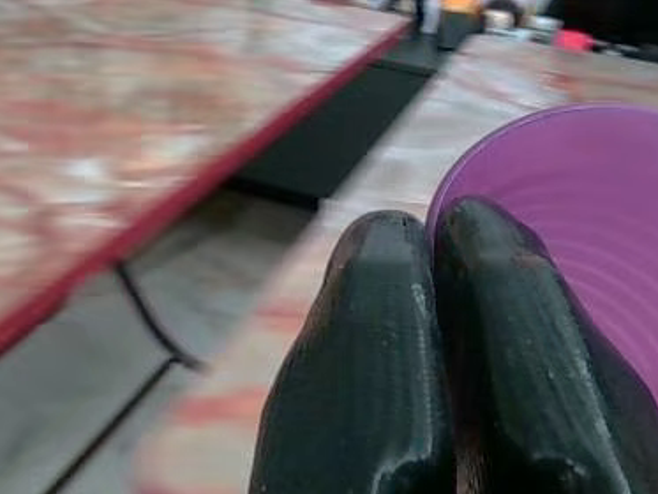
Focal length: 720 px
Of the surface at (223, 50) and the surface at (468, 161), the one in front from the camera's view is the surface at (468, 161).
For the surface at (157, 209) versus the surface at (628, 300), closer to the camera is the surface at (628, 300).
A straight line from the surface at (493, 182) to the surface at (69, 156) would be 44.6 centimeters long.
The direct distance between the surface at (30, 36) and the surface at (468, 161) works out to 79.2 centimeters.
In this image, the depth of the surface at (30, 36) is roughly 79.0 centimeters.
